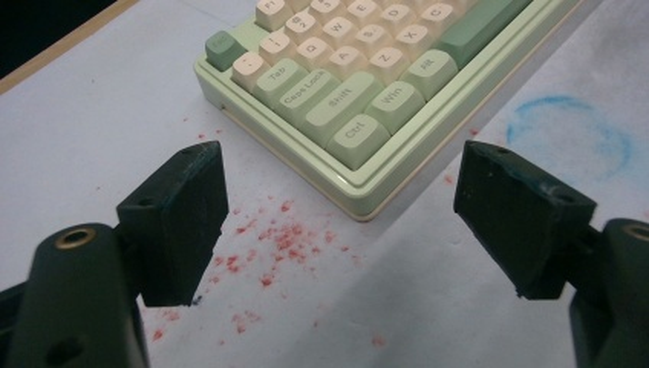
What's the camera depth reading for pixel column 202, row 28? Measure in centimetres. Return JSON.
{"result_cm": 27.4}
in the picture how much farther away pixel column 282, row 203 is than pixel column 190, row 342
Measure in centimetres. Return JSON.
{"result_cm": 2.5}
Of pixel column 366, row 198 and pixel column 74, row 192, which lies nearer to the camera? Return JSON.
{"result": "pixel column 366, row 198"}
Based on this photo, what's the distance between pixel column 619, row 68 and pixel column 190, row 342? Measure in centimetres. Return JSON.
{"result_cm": 23.0}
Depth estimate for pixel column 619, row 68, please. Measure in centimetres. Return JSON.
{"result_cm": 15.4}
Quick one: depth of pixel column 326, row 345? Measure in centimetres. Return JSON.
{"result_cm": 12.4}
